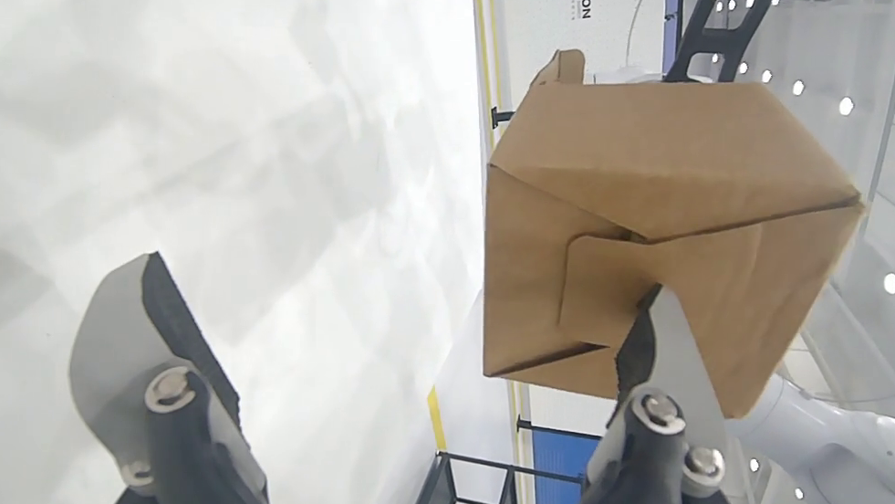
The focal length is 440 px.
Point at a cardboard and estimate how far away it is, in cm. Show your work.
Pixel: (702, 191)
Edges: (486, 204), (831, 268)
Apparent size = sqrt((831 - 486)^2 + (268 - 204)^2) = 351 px
True size: about 8.3 cm
Distance from the camera = focal length * true size / apparent size = 440 * 8.3 / 351 = 10.4 cm
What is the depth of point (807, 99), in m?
4.629
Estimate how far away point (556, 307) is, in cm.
12.9
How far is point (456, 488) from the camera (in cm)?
240.4
